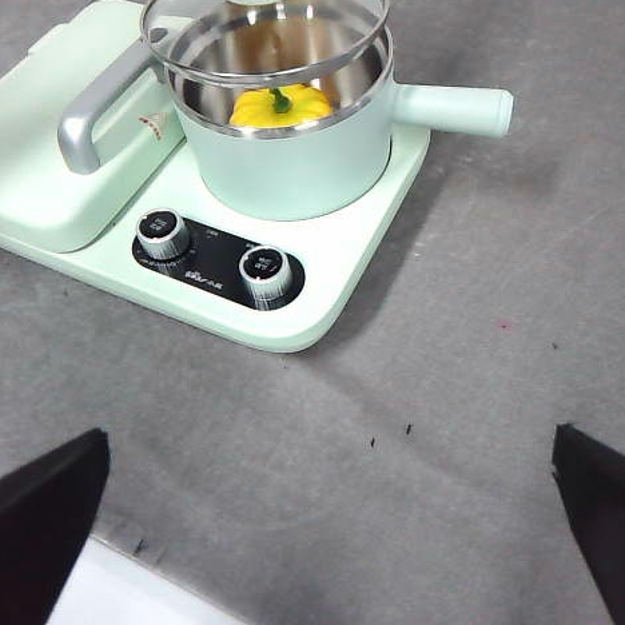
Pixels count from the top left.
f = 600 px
Q: Tool tip moves 0.5 meters along its heading. Still short of the pumpkin at (x=281, y=107) afterwards? Write 1 for yes and 0 for no.
A: 0
Q: Move the jaws to point at the steamer at (x=286, y=144): how far each way?
A: Adjust 0.03 meters to the left and 0.03 meters up.
Q: What's the left-right and up-down distance between where the gripper is pointing and the pumpkin at (x=281, y=107)?
A: The move is 0.03 meters to the left and 0.05 meters up.
Q: How far forward must the end effector still travel before its fingertips draw level with the steamer at (x=286, y=144)?
A: The steamer at (x=286, y=144) is 0.29 meters ahead.
